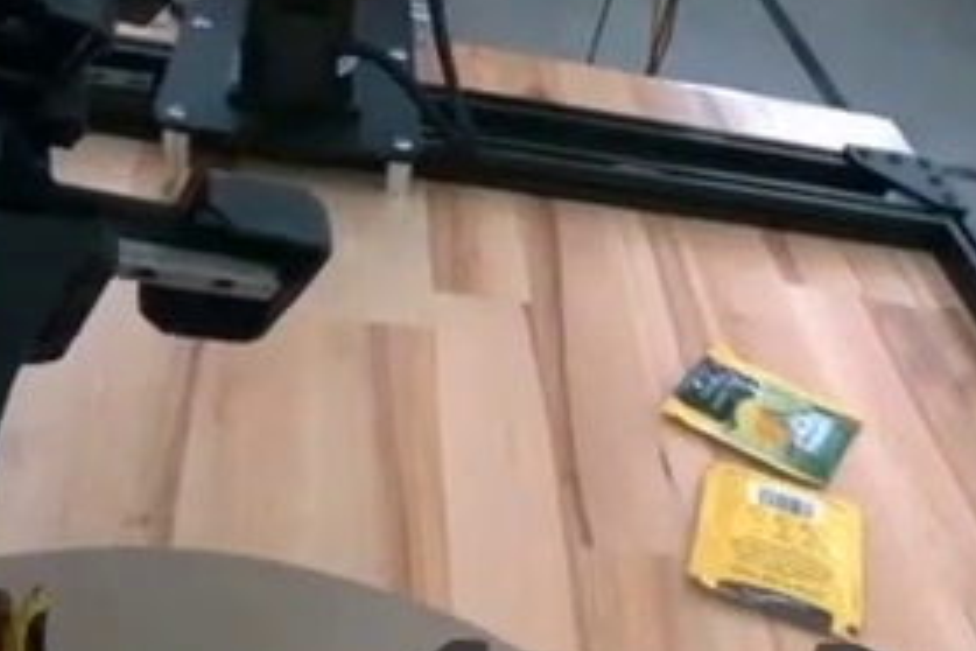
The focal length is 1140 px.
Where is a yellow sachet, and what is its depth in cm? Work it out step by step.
Location: (781, 530)
Edge pixels: (697, 522), (861, 574)
Size in pixels = √((861 − 697)² + (574 − 522)²) = 172 px
Physical size ≈ 6.5 cm
Depth = focal length × physical size ÷ size in pixels = 1140 × 6.5 ÷ 172 = 43.1 cm
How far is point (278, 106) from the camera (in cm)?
55.1
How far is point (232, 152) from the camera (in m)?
0.549
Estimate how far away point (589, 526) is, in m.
0.421
